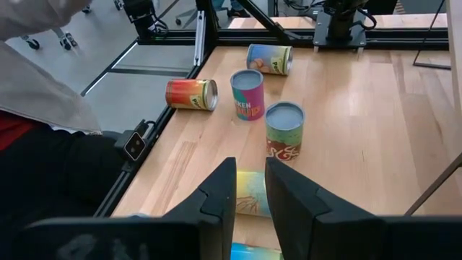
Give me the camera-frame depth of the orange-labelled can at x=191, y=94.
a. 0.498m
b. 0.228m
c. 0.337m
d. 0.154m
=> a.
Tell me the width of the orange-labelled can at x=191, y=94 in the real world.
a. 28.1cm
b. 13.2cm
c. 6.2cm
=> c.
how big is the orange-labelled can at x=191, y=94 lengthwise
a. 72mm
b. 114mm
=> b.
